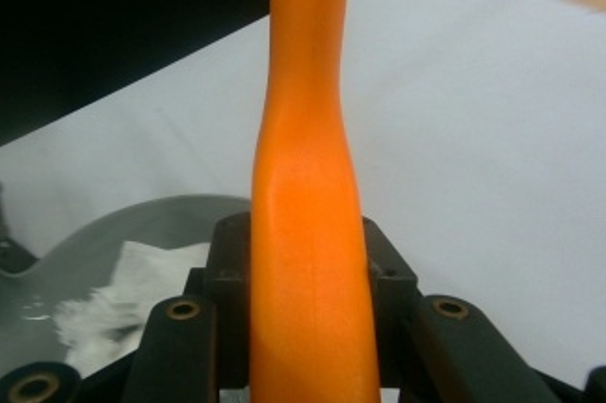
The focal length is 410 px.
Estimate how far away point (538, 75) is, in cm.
26.1
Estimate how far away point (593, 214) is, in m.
0.198
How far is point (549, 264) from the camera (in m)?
0.188
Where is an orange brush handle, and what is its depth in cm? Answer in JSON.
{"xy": [315, 381], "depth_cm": 6.8}
